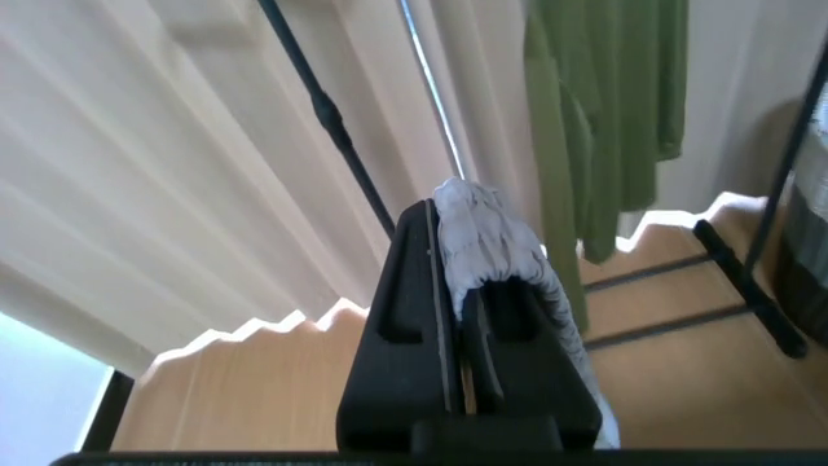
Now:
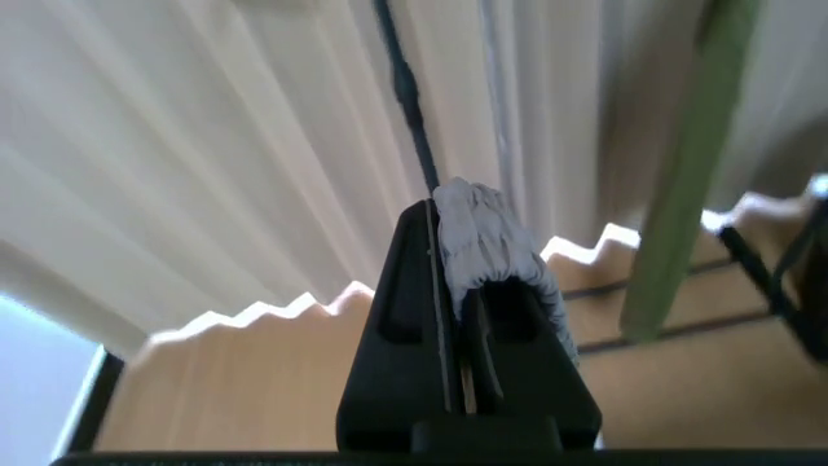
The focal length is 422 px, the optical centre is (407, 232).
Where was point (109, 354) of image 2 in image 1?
[119, 373]
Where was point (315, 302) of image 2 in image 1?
[305, 318]
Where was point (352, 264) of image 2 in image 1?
[336, 283]
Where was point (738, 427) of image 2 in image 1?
[710, 424]
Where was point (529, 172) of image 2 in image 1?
[490, 182]
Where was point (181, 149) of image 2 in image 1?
[161, 180]
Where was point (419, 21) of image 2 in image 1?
[360, 50]
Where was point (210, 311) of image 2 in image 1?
[210, 329]
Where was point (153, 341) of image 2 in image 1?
[159, 359]
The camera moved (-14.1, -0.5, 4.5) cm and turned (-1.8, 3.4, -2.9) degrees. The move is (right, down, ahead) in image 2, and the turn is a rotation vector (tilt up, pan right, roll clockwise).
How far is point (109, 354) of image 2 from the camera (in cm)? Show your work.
Match in image 1: (119, 373)
Lens distortion: small
Without the rotation = (119, 373) rotated by (1.8, -3.4, 2.9) degrees = (77, 348)
Disparity in x = 77 − 109 = -32 px
Pixels from centre = 77 − 407 = -330 px
Depth = (focal length × move right − pixels from centre × move ahead) ÷ disparity = (422 × (-14.1) − (-330) × 4.5) ÷ (-32) = (-5950.2 − (-1485)) ÷ (-32) = -4465.2 ÷ (-32) = 139.5 cm
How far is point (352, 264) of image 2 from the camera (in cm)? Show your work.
Match in image 1: (336, 283)
Lens distortion: small
Without the rotation = (336, 283) rotated by (1.8, -3.4, 2.9) degrees = (308, 266)
Disparity in x = 308 − 352 = -44 px
Pixels from centre = 308 − 407 = -99 px
Depth = (focal length × move right − pixels from centre × move ahead) ÷ disparity = (422 × (-14.1) − (-99) × 4.5) ÷ (-44) = (-5950.2 − (-445.5)) ÷ (-44) = -5504.7 ÷ (-44) = 125.1 cm
